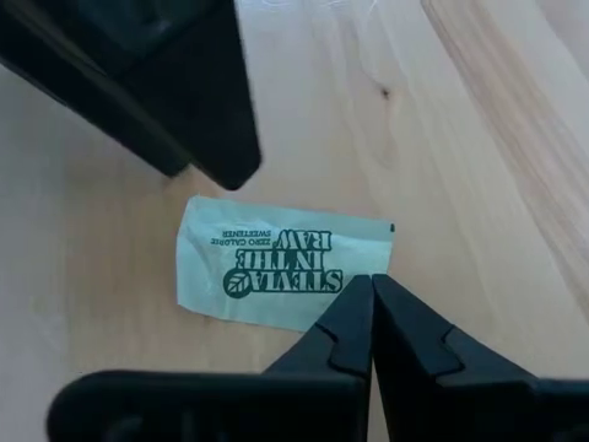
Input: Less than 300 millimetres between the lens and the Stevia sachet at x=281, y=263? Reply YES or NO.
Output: YES
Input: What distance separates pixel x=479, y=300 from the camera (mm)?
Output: 110 millimetres
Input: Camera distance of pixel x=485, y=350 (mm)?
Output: 63 millimetres
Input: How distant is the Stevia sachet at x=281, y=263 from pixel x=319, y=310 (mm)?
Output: 17 millimetres
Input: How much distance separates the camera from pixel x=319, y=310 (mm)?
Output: 110 millimetres
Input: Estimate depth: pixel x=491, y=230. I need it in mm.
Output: 118 millimetres
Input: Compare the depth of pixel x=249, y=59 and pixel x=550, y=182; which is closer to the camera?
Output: pixel x=550, y=182
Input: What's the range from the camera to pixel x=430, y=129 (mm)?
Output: 133 millimetres
